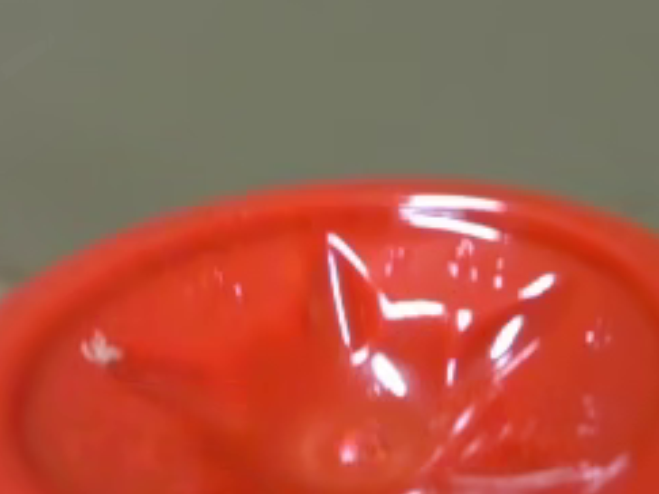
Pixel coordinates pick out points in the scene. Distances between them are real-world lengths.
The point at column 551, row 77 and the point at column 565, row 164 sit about 3 centimeters from each other.
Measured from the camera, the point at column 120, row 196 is 41 centimeters away.
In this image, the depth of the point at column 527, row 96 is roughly 30 centimeters.
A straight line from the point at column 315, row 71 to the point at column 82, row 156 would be 13 centimeters long.
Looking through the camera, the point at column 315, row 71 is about 33 centimeters away.
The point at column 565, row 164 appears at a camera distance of 31 centimeters.
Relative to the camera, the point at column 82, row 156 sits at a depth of 41 centimeters.
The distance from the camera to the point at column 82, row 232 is 44 centimeters.
